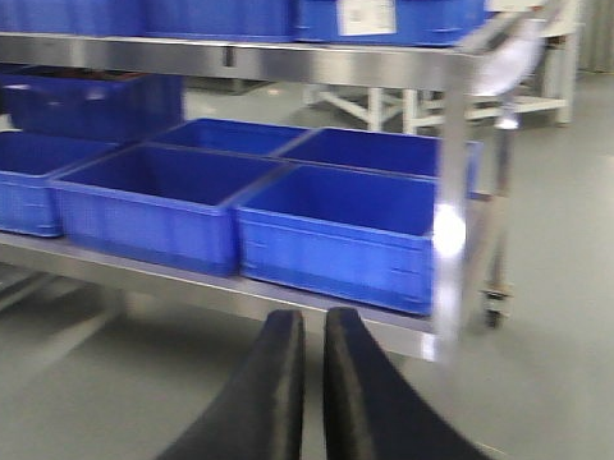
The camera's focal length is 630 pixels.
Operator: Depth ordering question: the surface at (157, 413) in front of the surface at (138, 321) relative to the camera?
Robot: yes
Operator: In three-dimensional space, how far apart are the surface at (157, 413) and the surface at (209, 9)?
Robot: roughly 0.94 m
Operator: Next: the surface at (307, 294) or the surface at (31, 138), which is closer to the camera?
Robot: the surface at (307, 294)
